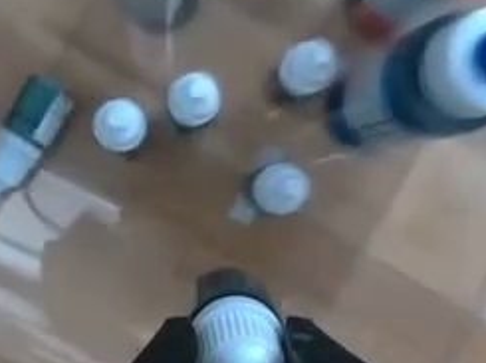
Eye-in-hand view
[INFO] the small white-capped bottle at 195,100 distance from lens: 21.7cm
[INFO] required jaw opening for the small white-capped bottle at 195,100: 1.9cm
